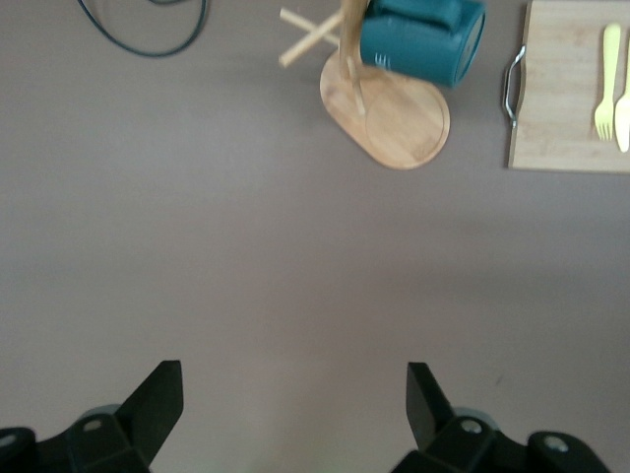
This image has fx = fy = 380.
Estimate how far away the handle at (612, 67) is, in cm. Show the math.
Real size ~ 10.3 cm
Endpoints: (612, 23), (612, 99)
Apparent size = 99 - 23 = 76 px
Distance = focal length * real size / apparent size = 380 * 10.3 / 76 = 51.5 cm
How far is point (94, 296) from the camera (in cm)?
66.7
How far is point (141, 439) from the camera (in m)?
0.119
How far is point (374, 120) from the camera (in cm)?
58.8
